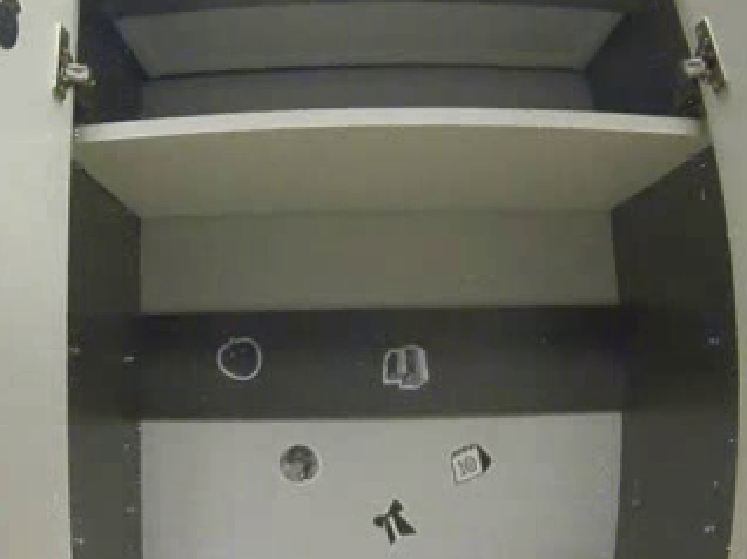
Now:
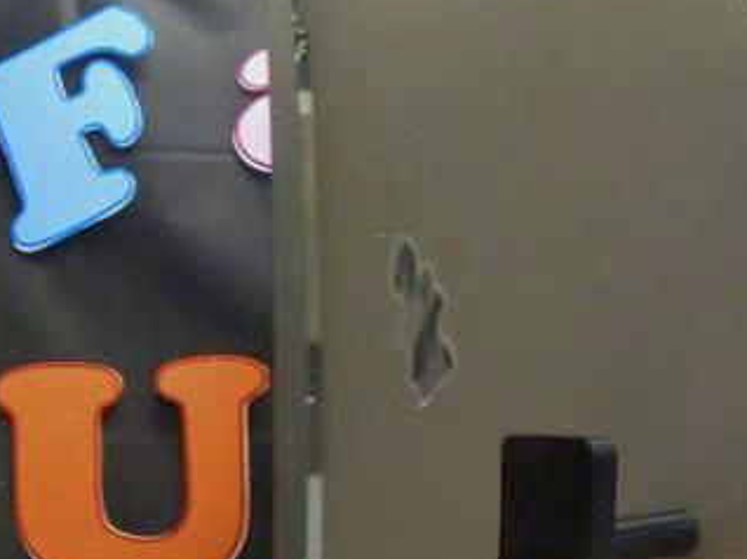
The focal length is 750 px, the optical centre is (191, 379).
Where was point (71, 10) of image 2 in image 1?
hidden
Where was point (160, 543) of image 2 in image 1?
hidden
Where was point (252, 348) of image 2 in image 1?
hidden
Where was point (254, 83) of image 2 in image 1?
hidden
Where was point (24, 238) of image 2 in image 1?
out of view
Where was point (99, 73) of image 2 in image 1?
hidden
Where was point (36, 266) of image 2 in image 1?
out of view
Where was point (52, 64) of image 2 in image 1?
out of view
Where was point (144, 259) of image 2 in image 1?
hidden
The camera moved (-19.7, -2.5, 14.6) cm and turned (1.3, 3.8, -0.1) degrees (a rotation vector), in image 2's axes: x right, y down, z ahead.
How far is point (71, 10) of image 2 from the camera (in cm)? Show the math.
Same point in image 1: hidden, so can't triangulate
Depth: about 93.4 cm
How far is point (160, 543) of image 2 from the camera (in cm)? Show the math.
Same point in image 1: hidden, so can't triangulate
Depth: about 90.3 cm
